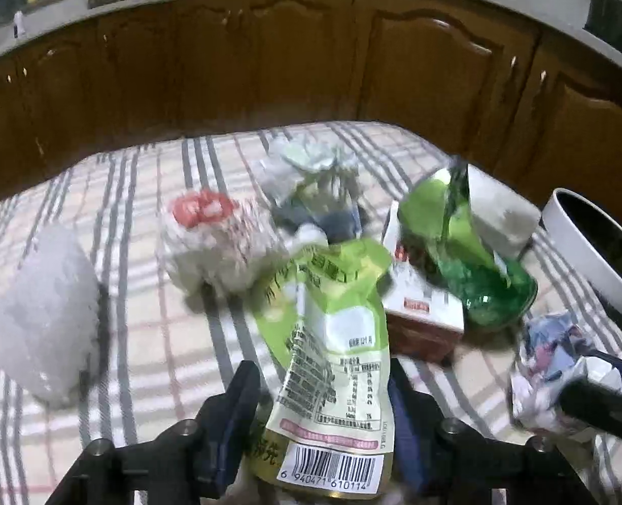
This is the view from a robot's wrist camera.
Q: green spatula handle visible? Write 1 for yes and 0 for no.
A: 0
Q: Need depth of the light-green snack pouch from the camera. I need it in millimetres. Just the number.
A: 115
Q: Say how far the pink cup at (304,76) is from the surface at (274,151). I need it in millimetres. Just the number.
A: not in view
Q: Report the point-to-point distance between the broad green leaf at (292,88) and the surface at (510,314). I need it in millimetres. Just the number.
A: broad green leaf not found
